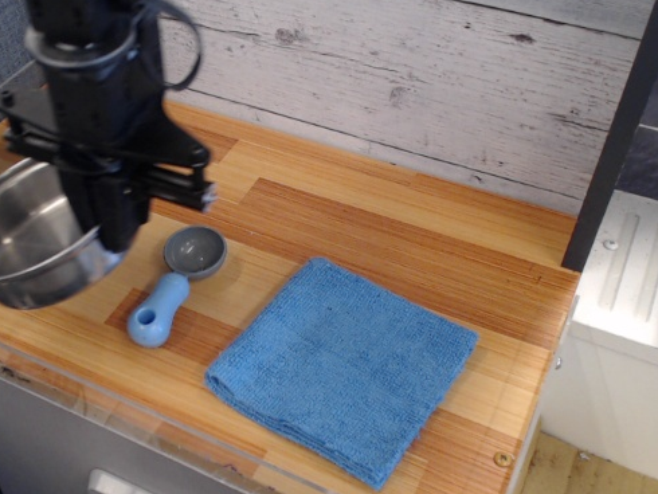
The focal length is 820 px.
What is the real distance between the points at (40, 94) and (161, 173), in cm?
6.4
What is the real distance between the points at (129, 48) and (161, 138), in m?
0.041
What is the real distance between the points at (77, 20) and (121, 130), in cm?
5.4
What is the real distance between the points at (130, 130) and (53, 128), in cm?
3.2
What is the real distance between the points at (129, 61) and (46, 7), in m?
0.041
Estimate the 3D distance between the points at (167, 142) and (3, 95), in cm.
7.9
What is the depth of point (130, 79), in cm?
32.5
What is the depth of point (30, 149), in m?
0.363
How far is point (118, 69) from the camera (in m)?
0.313
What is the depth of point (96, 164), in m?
0.351
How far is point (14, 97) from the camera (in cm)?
35.1
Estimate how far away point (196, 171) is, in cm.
33.1
